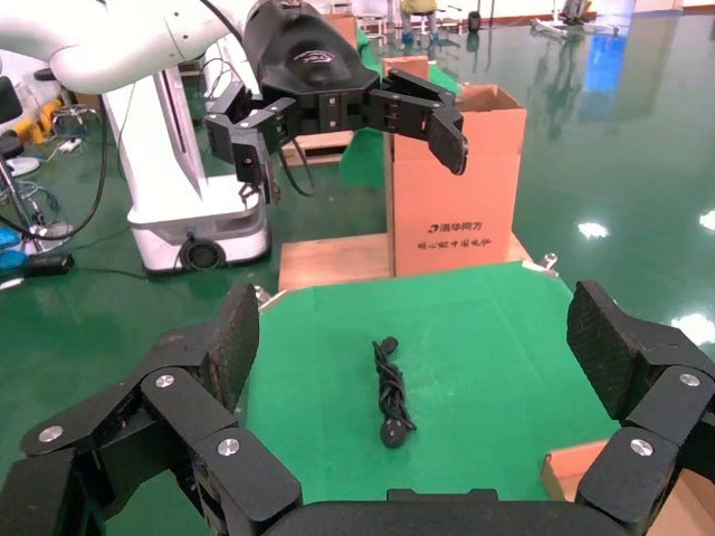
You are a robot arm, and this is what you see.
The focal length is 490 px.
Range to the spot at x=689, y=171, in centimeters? Estimated at 249.3 centimeters.
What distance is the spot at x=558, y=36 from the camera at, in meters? The camera is 5.237 meters from the spot at x=558, y=36.
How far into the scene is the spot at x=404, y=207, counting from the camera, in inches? The depth is 57.6 inches.
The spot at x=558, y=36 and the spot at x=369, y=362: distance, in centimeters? My estimate is 565.3 centimeters.
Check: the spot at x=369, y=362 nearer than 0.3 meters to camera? No
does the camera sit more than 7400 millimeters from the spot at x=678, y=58 No
